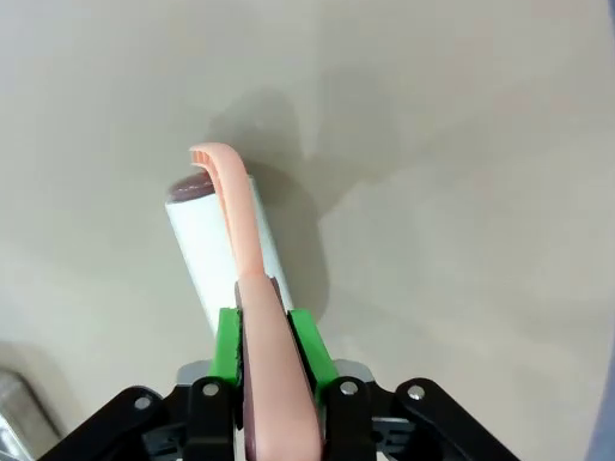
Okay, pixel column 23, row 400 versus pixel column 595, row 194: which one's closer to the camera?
Pretty sure it's pixel column 595, row 194.

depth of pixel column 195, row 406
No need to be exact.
Roughly 9 cm.

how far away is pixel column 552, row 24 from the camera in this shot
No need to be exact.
16 cm from the camera.

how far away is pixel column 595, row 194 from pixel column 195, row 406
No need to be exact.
~20 cm

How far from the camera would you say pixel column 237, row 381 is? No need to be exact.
I'd estimate 11 cm.

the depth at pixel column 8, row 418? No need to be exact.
The depth is 33 cm.

